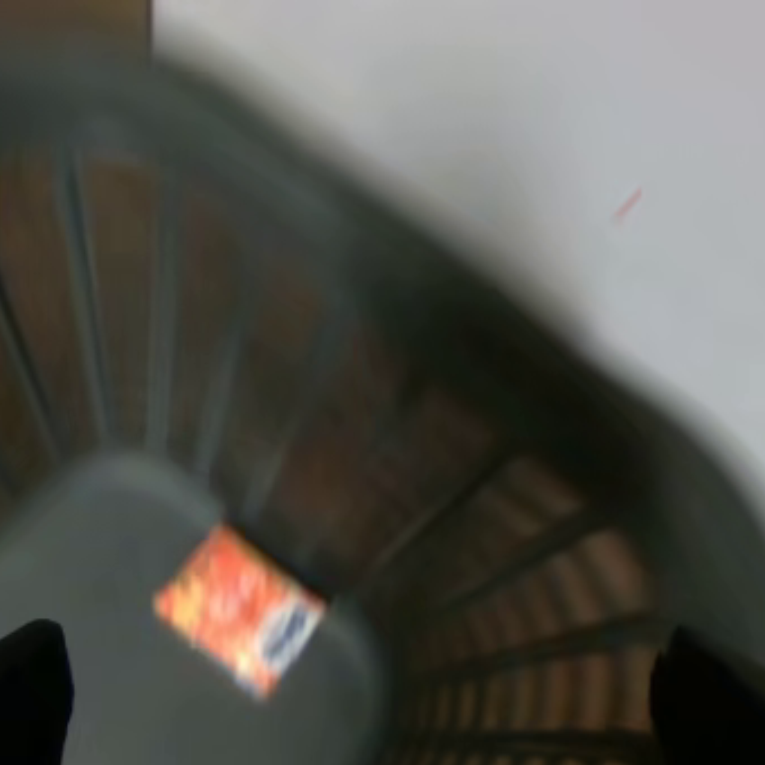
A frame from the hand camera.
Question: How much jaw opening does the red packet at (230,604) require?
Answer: About 8.0 centimeters

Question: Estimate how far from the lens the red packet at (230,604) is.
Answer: About 40.7 centimeters

